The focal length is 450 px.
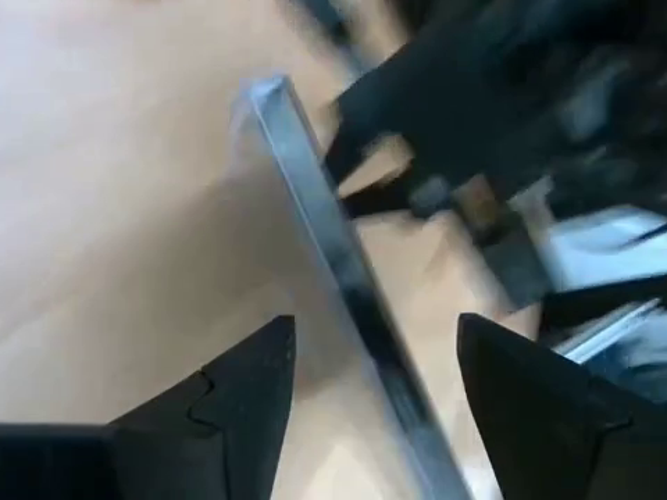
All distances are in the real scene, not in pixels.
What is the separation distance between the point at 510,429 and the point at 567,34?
133 millimetres

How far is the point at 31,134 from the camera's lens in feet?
0.545

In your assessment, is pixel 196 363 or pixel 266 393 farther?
pixel 196 363

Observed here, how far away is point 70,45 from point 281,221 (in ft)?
0.433

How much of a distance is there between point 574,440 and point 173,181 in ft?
0.637

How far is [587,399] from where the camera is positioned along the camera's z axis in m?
0.064

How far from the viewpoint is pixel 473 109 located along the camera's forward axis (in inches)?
6.11

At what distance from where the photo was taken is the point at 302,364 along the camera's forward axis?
0.805 feet

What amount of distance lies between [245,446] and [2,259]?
0.130 metres

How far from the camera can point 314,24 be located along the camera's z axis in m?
0.208

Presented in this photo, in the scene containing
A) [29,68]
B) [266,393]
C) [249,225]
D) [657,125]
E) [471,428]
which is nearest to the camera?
[266,393]

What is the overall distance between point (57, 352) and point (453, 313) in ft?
1.094

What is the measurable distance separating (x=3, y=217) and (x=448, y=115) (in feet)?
0.520

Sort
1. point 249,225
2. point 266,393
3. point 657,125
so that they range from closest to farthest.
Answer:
point 266,393 < point 657,125 < point 249,225

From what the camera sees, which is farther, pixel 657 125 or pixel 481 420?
pixel 657 125

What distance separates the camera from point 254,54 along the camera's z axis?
0.287m

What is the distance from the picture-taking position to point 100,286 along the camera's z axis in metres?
0.172

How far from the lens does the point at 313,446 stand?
236 millimetres

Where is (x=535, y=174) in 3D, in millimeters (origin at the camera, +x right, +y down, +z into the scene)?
(71, -26, 160)

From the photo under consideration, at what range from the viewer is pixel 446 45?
0.151m

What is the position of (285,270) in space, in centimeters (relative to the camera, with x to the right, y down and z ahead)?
(-2.7, 1.2, 25.5)

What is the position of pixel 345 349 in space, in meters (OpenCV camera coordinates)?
(0.007, 0.061, 0.278)

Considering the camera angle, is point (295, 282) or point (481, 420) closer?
point (481, 420)
